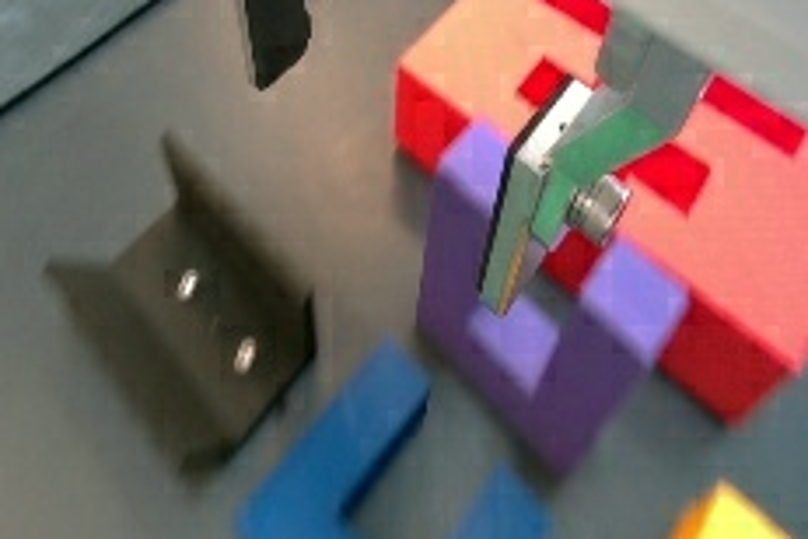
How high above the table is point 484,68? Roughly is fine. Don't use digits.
Five centimetres.
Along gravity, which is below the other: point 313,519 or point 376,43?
Point 376,43.
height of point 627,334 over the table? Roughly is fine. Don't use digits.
Ten centimetres.
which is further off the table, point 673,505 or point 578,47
Point 578,47.
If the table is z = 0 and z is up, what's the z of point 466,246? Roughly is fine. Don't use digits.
Seven centimetres.
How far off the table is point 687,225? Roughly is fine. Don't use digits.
Five centimetres.
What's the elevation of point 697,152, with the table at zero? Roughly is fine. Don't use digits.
Five centimetres.
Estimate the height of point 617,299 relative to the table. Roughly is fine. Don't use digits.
Ten centimetres.
